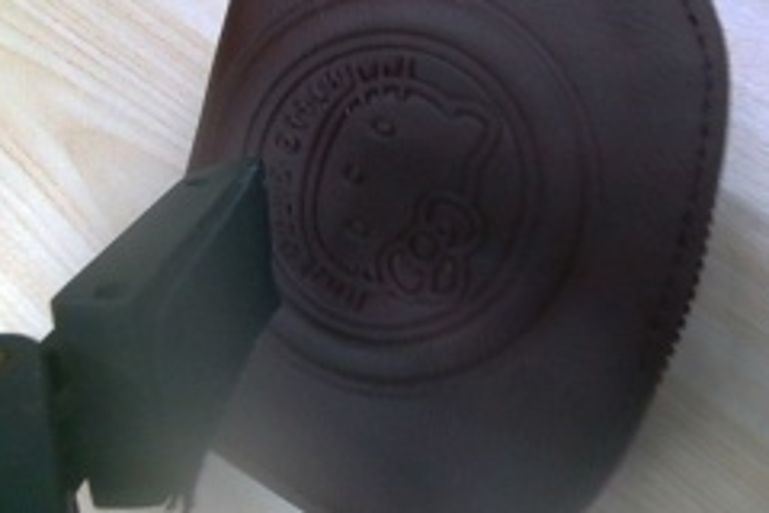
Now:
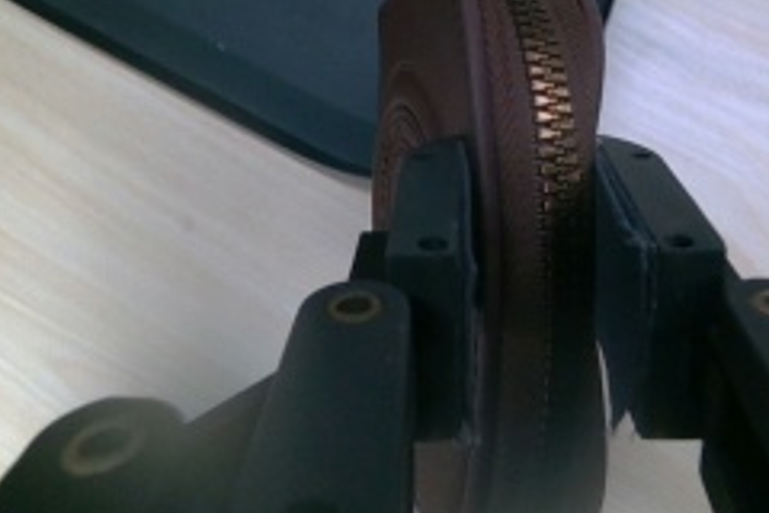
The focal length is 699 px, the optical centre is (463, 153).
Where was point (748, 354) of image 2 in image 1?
on the gripper
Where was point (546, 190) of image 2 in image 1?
moved
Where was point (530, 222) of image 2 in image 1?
moved
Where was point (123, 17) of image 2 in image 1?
out of view
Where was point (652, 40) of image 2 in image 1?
out of view
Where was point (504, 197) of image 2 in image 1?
moved
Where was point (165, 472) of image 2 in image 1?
on the gripper
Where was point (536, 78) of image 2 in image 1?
moved
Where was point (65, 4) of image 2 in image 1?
out of view
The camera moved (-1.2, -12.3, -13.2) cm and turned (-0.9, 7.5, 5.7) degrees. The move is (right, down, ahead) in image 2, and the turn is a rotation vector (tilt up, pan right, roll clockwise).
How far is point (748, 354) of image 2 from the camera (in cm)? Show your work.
In image 1: it moves with the camera, so can't triangulate
Estimated depth ~ 6.5 cm
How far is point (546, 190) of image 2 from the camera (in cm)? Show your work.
In image 1: it moved, so can't triangulate
Estimated depth ~ 10.4 cm
